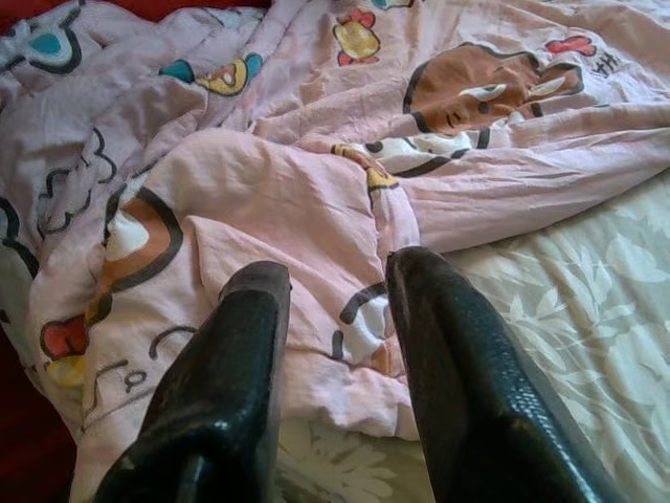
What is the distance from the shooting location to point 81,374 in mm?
322

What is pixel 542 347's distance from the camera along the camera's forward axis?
1.110 ft

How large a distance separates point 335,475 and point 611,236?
13.12 inches

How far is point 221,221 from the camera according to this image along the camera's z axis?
326 mm

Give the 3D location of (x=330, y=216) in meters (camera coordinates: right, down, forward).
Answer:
(0.001, -0.024, 0.321)

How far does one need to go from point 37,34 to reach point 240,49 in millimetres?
202

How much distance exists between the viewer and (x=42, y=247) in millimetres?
395

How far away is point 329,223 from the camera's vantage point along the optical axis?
12.59 inches

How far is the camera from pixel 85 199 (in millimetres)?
395

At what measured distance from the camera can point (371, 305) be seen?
12.20 inches

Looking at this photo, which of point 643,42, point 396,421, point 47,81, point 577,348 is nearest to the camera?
point 396,421

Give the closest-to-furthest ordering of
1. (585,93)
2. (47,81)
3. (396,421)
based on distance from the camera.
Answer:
(396,421), (47,81), (585,93)

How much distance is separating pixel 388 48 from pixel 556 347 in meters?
0.435

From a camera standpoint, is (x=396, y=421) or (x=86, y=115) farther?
(x=86, y=115)

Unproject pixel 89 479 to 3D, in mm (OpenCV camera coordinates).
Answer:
(-156, 152, 275)

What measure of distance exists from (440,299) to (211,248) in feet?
0.859

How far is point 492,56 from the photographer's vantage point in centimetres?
54.0

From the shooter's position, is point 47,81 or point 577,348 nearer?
point 577,348

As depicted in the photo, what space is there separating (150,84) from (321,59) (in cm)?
23.2

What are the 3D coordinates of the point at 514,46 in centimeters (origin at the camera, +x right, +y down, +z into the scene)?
(24.8, -26.8, 55.4)

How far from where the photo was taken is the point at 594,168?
40.4 cm

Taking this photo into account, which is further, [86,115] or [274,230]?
[86,115]

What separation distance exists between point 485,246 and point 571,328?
10.0 cm
